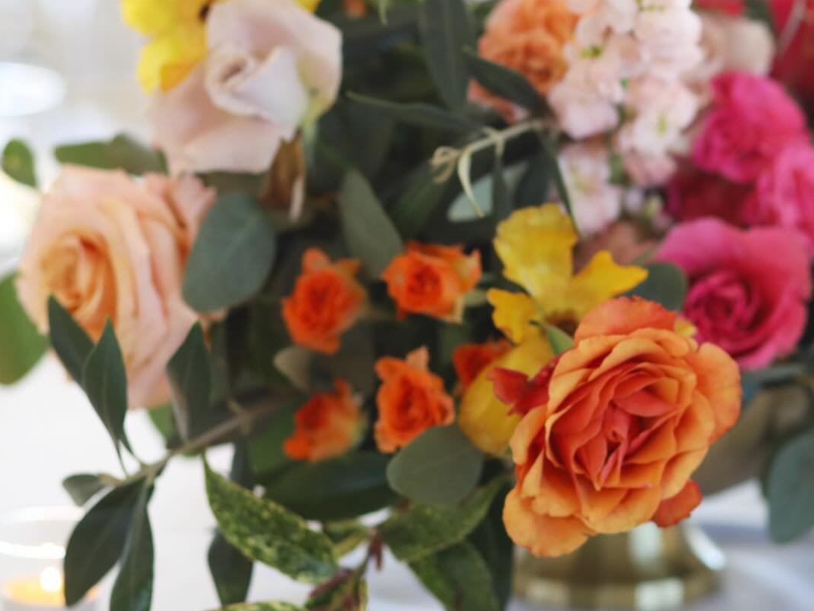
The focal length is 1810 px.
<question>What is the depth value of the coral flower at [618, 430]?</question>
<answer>606 millimeters.</answer>
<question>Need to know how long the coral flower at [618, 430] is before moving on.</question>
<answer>89 millimeters.</answer>
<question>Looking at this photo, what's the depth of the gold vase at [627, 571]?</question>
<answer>918 millimeters.</answer>
